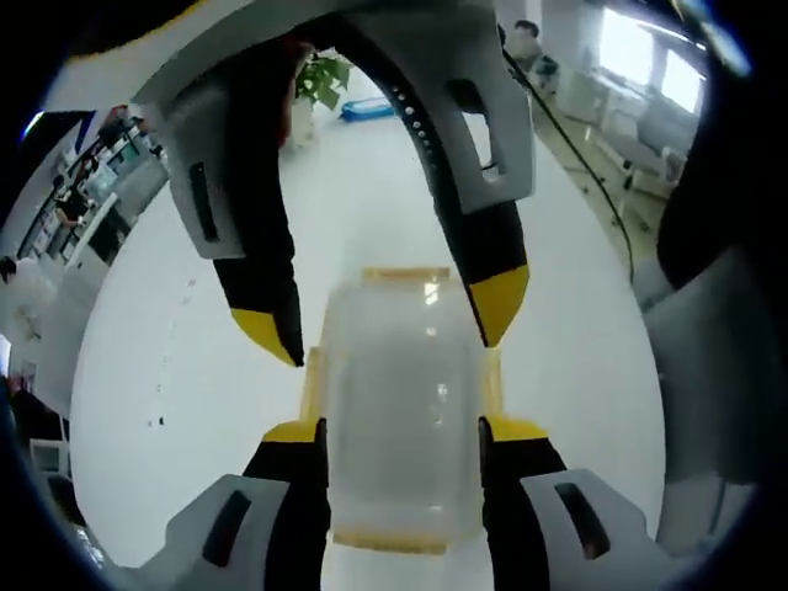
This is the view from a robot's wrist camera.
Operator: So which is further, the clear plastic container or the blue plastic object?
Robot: blue plastic object
